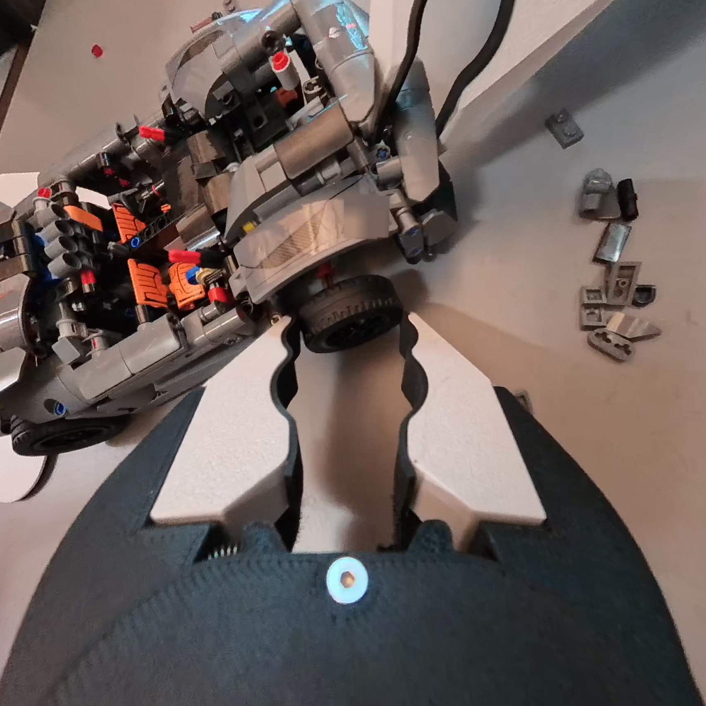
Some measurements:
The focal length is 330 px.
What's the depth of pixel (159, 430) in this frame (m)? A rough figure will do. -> about 0.08 m
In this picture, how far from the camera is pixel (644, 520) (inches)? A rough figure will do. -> about 5 in
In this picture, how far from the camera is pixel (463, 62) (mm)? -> about 166 mm
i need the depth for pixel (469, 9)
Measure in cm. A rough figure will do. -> about 17 cm
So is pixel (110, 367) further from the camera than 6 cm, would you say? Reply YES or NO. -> YES
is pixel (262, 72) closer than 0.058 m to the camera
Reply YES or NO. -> NO
